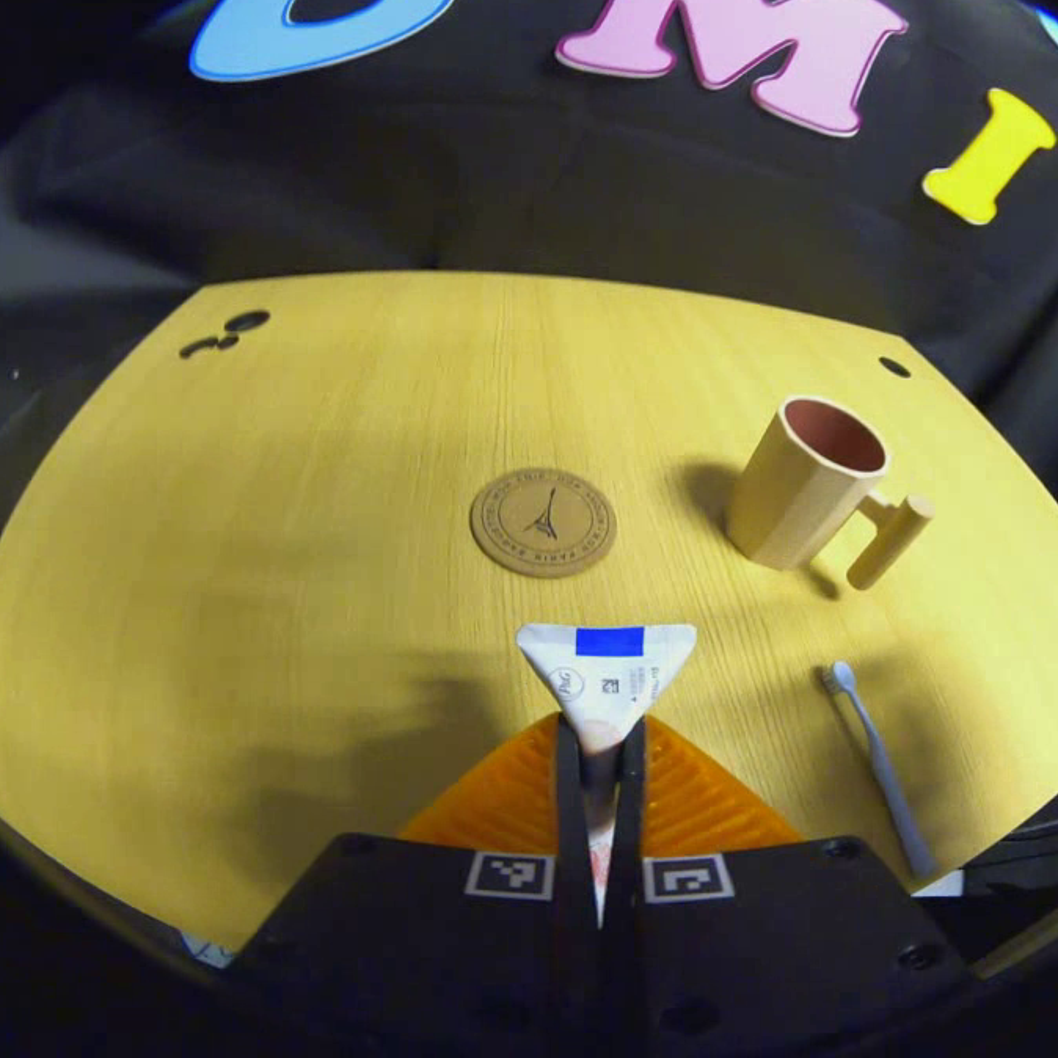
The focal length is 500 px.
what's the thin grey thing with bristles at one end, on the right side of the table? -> It's a toothbrush.
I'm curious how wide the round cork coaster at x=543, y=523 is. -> Approx. 0.092 meters
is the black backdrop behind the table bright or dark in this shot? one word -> dark
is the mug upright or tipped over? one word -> upright
